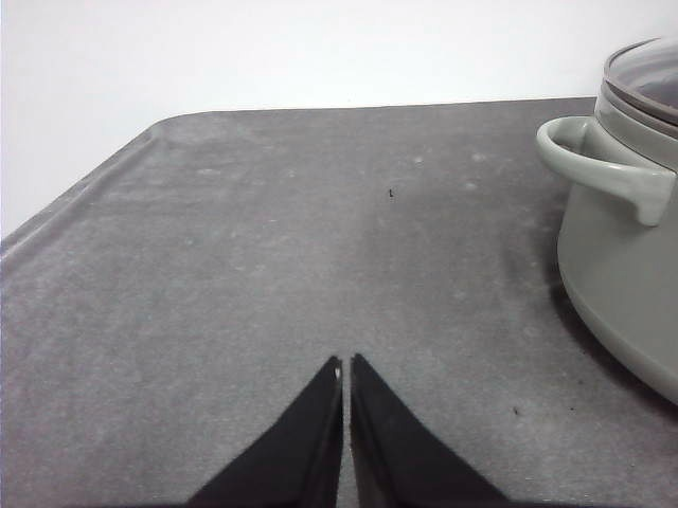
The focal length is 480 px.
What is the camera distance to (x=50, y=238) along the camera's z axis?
1.436 ft

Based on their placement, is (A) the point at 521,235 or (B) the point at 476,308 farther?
(A) the point at 521,235

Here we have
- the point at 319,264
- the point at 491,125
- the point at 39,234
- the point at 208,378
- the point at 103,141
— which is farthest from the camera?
the point at 103,141

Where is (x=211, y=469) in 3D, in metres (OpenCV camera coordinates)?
(-0.069, 0.105, 0.235)

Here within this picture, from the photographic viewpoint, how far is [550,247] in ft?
1.239

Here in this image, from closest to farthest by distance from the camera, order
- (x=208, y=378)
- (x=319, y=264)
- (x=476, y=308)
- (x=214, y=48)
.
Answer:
(x=208, y=378) < (x=476, y=308) < (x=319, y=264) < (x=214, y=48)

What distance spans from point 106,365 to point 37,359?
0.048 m

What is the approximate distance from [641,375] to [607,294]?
42mm

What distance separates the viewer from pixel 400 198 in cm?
46.5

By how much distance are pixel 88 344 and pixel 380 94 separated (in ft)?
1.755

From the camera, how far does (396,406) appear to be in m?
0.098

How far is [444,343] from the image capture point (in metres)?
0.296

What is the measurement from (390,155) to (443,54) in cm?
21.4

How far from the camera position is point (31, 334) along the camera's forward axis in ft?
1.072

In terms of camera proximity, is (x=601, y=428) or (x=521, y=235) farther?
(x=521, y=235)

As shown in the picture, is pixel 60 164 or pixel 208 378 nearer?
pixel 208 378

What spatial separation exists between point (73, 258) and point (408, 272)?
279 millimetres

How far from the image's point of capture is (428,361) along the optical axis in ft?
0.934

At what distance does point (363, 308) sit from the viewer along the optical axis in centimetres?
32.9

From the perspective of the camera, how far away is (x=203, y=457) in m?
0.241

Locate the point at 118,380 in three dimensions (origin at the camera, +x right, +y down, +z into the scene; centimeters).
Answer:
(-13.9, 7.6, 28.7)

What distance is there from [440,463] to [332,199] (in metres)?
0.407

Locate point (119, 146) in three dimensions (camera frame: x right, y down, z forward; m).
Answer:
(-0.373, -0.171, 0.773)
